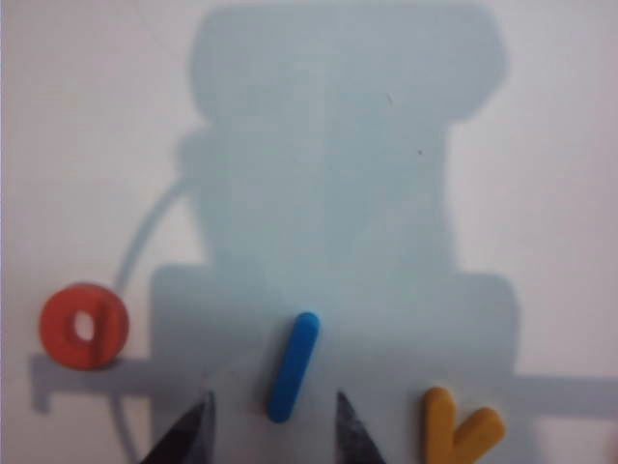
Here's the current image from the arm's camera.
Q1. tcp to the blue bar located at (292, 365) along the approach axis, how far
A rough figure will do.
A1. 0.02 metres

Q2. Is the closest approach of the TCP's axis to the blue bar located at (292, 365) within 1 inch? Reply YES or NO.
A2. YES

